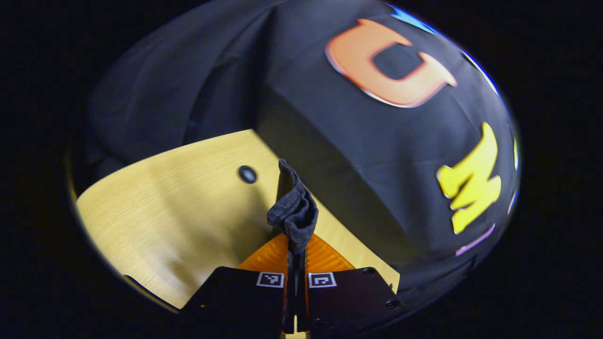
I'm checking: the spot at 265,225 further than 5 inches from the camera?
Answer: yes
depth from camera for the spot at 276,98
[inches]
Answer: 13.2 inches
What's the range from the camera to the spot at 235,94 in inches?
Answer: 15.4 inches
